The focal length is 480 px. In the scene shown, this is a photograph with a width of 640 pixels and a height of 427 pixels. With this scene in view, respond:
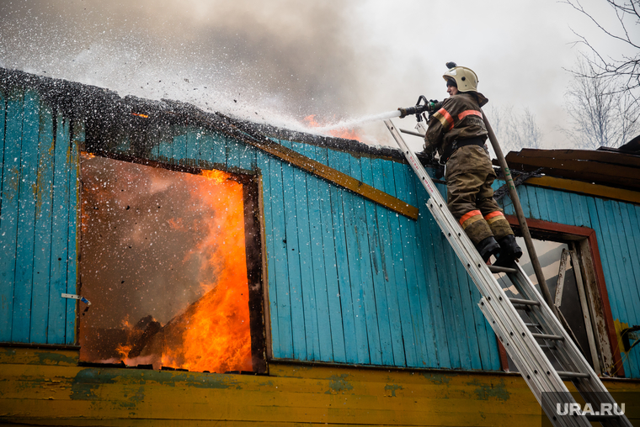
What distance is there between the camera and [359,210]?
5.54 metres

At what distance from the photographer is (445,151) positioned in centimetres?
541

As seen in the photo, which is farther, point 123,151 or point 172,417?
point 123,151

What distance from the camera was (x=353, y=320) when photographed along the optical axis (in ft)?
16.3

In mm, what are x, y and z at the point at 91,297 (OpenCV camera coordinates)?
(-4033, 1478, 8461)

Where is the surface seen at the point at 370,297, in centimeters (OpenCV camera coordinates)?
(55, 91, 518)

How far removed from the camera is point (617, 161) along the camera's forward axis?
6.73 meters

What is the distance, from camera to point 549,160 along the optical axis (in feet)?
21.9

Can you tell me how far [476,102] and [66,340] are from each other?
4725 mm

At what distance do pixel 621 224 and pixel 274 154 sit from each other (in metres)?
5.37

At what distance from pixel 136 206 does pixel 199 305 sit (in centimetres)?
230

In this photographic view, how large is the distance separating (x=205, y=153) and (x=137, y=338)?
16.7 feet

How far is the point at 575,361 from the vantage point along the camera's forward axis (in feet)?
12.9

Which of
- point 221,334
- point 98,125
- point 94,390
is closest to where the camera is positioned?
point 94,390

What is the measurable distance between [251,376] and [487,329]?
9.70ft

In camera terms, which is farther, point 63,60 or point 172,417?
point 63,60

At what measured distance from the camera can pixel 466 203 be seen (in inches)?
193

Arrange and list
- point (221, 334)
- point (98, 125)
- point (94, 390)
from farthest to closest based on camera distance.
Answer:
point (221, 334), point (98, 125), point (94, 390)

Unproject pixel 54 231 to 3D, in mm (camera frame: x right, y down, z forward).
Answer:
(-2226, 152, 4020)

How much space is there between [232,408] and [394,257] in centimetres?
243

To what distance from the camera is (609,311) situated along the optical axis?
21.1 ft

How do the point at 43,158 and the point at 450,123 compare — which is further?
the point at 450,123

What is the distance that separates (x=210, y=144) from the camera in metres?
5.04
